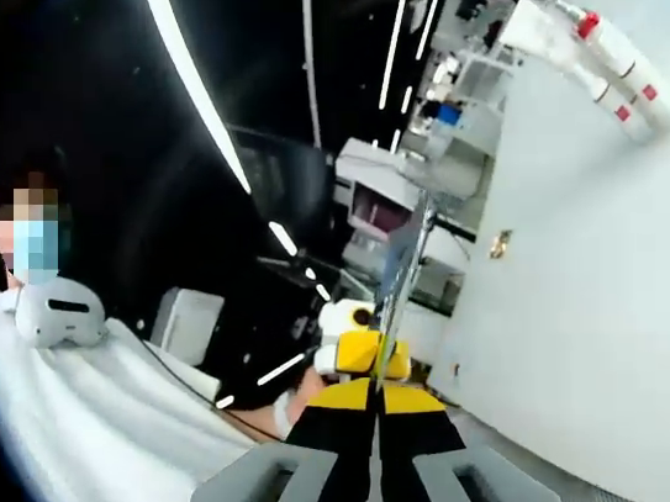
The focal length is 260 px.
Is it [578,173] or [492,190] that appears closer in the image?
[578,173]

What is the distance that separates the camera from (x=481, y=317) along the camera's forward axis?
39.4cm

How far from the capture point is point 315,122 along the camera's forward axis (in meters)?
3.497

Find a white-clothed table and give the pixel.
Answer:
[75, 434]

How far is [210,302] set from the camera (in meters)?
2.830

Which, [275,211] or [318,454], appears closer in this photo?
[318,454]

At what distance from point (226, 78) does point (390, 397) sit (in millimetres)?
2734

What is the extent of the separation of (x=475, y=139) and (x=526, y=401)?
289.0cm

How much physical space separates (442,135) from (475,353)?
9.916 ft

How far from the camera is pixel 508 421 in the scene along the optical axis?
0.196 meters

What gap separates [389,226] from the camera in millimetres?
869

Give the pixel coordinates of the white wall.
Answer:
(606,300)

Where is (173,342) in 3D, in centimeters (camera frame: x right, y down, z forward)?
(-182.1, 95.5, 235.4)

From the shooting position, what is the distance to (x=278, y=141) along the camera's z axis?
2.131 feet

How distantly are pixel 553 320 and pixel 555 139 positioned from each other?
342mm

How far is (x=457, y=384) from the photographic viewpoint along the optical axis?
367 millimetres

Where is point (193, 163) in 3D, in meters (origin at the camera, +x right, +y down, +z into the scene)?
(-1.357, -0.816, 2.101)

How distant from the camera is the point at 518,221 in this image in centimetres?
39.0

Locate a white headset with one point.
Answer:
(56, 310)

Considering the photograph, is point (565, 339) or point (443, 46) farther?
point (443, 46)
